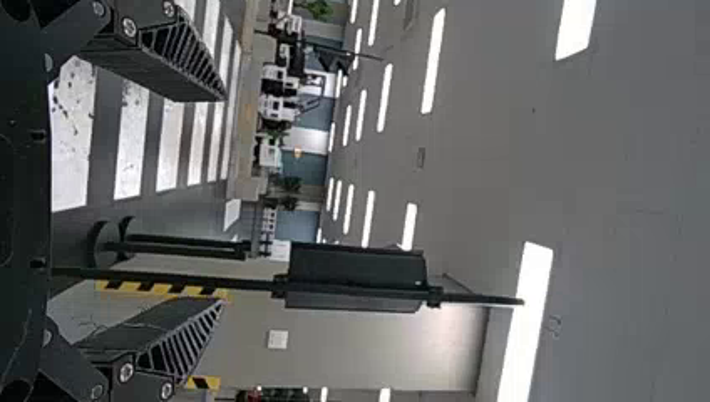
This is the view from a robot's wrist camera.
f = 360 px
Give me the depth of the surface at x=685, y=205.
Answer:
approximately 142.6 cm
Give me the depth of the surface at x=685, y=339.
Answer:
approximately 137.6 cm
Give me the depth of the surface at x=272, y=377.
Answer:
approximately 245.3 cm
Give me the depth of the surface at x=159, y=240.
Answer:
approximately 237.0 cm
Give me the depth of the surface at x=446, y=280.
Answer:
approximately 330.6 cm
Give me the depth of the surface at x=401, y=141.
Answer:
approximately 558.4 cm
